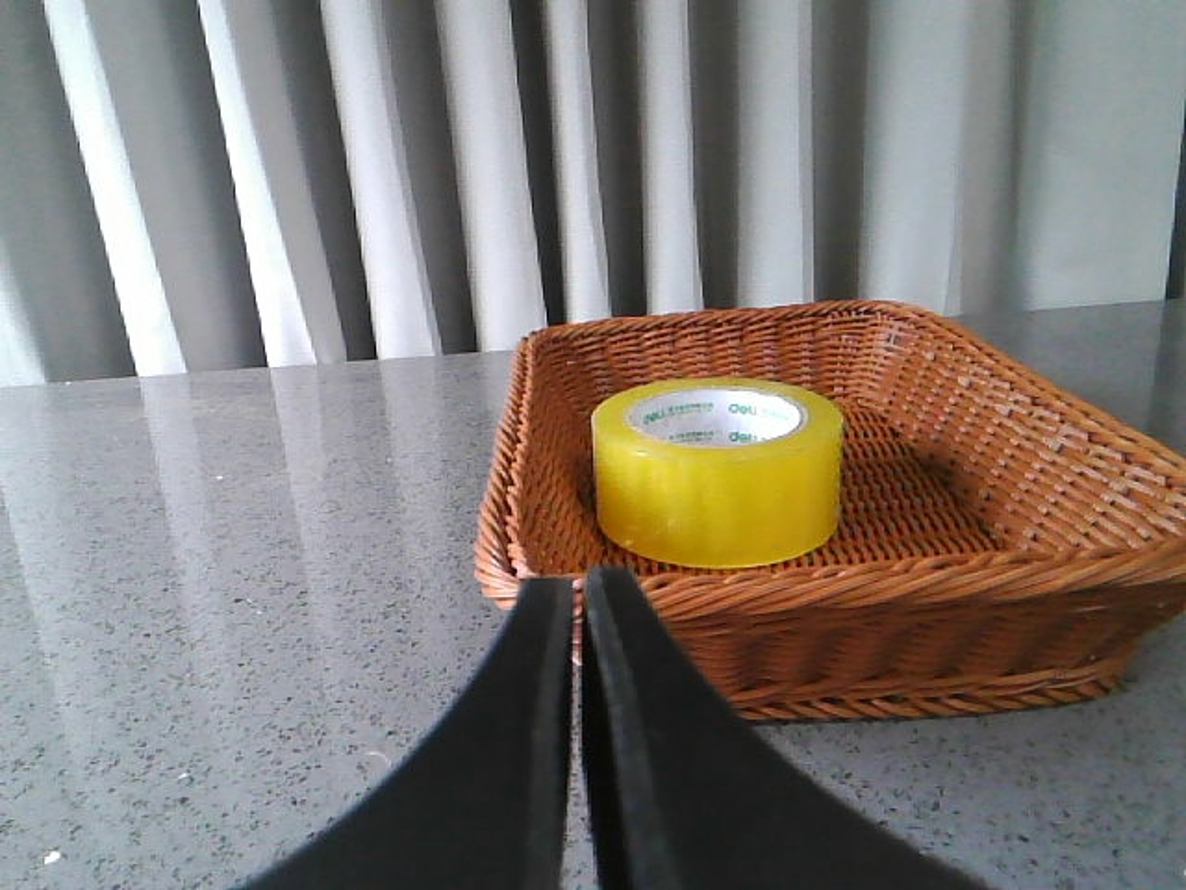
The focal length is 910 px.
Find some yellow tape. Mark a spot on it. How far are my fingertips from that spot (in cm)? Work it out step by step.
Where the fingertips would meet: at (590, 667), depth ≈ 11.6 cm
Yellow tape: at (714, 468), depth ≈ 35.2 cm
Forward = object depth − fingertip depth = 35.2 − 11.6 = 23.6 cm
Right of the fingertips ≈ 4.7 cm
Down from the fingertips ≈ -1.0 cm
Total distance = √(forward² + right² + down²) = √(23.6² + 4.7² + (-1.0)²) = 24.1 cm
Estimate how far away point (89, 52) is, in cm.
66.8
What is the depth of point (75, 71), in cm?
67.8
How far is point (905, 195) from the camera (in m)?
0.743
